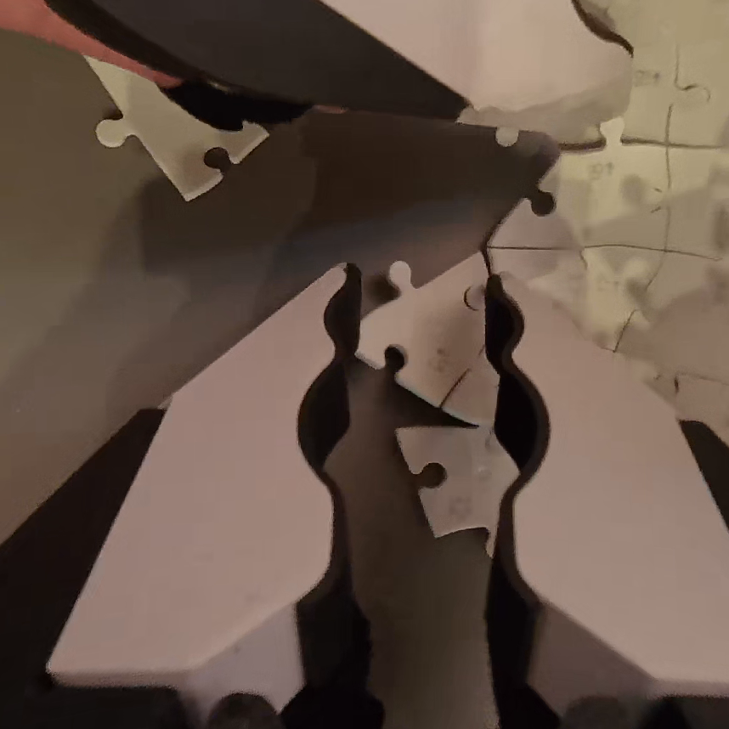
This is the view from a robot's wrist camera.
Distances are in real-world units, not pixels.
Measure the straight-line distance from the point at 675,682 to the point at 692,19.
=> 11.1 cm.
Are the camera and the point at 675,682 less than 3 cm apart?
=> No.
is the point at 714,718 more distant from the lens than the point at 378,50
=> No.
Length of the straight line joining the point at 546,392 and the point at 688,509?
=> 2.6 cm.
